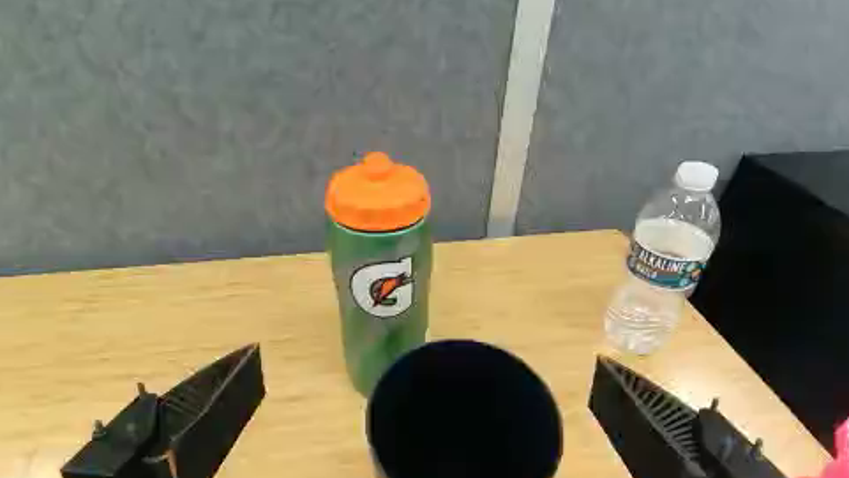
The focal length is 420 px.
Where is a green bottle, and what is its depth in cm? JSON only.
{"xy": [380, 246], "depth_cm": 27.7}
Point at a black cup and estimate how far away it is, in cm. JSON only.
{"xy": [463, 418], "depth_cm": 25.9}
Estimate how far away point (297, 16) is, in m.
0.420
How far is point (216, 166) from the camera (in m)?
0.497
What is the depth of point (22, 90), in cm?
41.5
